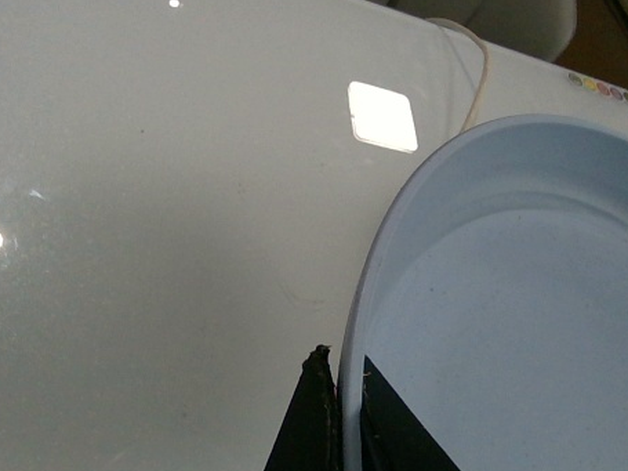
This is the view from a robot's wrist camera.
**Please verify whether the lens is less than 18 centimeters from pixel [177, 173]. Return JSON.**
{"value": false}

**How far does the camera sit from pixel [413, 183] in centimetres? No need to be exact. Return JSON.**
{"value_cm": 11}

**Could you estimate how far pixel [308, 152] is from the camera in centimetres? No need to be exact. Return JSON.**
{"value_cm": 50}

**Pixel [356, 300]: more than 4.4 centimeters from the lens or not? Return JSON.**
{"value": true}

**From this vantage point, how far off is pixel [283, 223] in centimetres? No need to be exact. Return JSON.**
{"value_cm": 44}

**Looking at this photo, what's the depth of pixel [221, 24] in centimetres? No need to be exact. Return JSON.**
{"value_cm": 53}

**how far away is pixel [598, 156] from the camera in this shot
In centimetres, please. No need to be exact. Return JSON.**
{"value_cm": 16}

